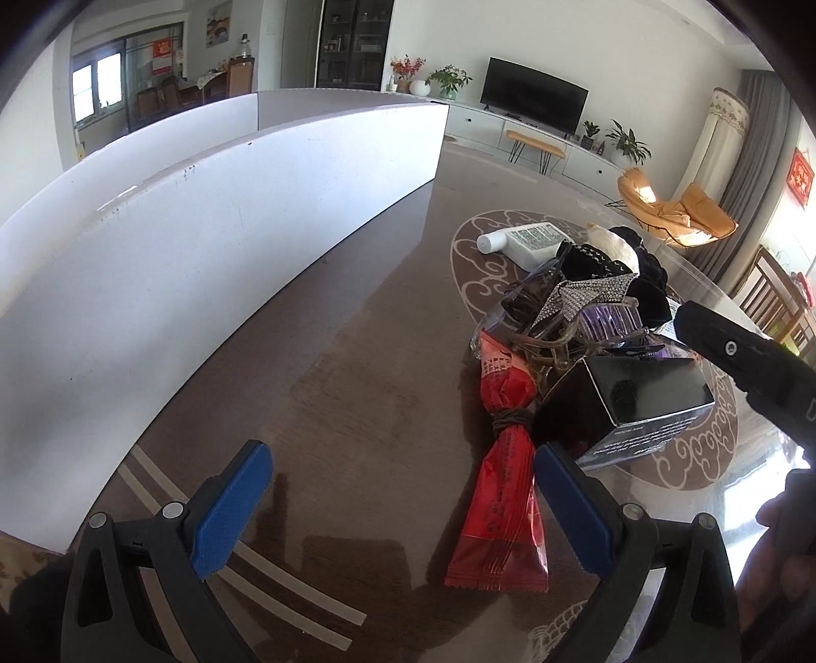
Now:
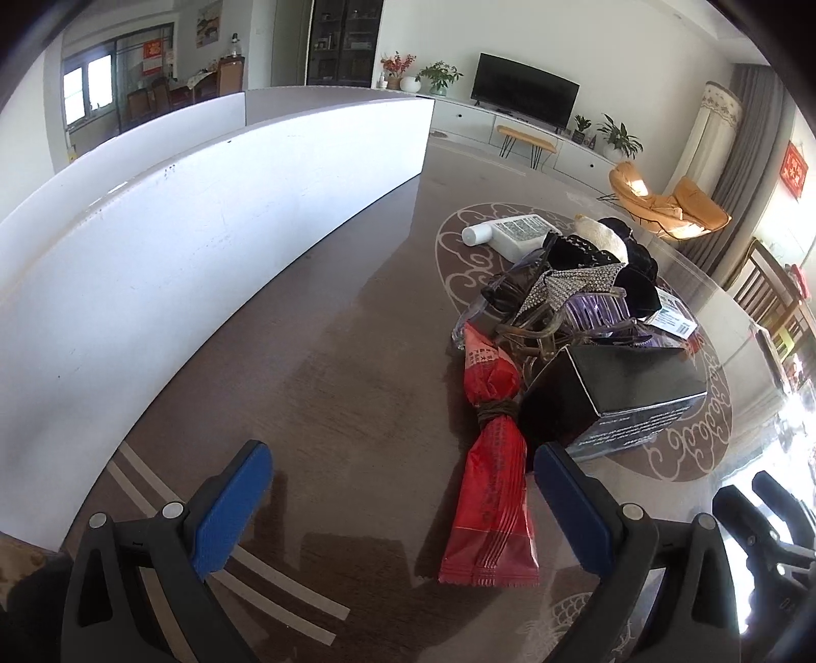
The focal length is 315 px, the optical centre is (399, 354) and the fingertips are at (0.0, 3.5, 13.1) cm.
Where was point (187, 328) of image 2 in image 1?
[201, 332]
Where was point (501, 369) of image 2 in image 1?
[514, 378]
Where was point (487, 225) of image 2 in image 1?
[502, 233]
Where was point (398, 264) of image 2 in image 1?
[409, 270]
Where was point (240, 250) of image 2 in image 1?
[256, 255]
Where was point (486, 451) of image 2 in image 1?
[497, 460]
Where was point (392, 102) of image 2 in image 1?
[409, 107]
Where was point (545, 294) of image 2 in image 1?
[560, 305]
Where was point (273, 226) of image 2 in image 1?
[290, 230]
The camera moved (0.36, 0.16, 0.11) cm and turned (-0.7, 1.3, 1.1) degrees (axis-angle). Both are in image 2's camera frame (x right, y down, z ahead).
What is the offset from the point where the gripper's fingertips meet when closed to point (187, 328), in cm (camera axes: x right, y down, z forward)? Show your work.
In image 1: (201, 332)
Lens distortion: too large to triangulate
Depth ≈ 13.6 cm
Right of the camera ≈ -11.0 cm
Down from the camera ≈ -1.4 cm
Offset = (right, down, depth) − fingertips = (-11.0, -1.4, 13.6) − (0.0, 3.5, 13.1) = (-11.0, -4.9, 0.5) cm
Between the fingers? no
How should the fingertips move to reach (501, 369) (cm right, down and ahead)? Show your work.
In image 1: (514, 378)
Lens distortion: small
Corrected for the turn = (514, 378) rotated by (0.7, -1.3, -1.1) degrees = (506, 372)
Shift in x = 506 − 501 = 5 px, too small to triangulate
Depth ≈ 13.9 cm
Right of the camera ≈ 4.7 cm
Down from the camera ≈ 0.7 cm
Offset = (right, down, depth) − fingertips = (4.7, 0.7, 13.9) − (0.0, 3.5, 13.1) = (4.7, -2.8, 0.8) cm
Between the fingers? no
